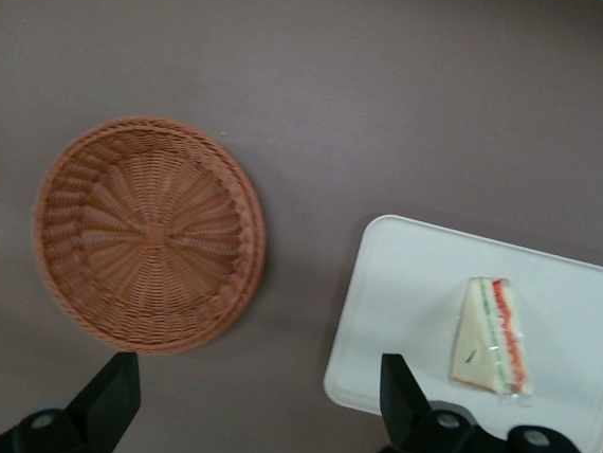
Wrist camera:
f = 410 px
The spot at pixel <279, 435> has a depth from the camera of 569 millimeters.
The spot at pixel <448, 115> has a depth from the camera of 520 millimeters.
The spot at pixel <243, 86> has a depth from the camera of 527 millimeters.
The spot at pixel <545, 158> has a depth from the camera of 519 millimeters.
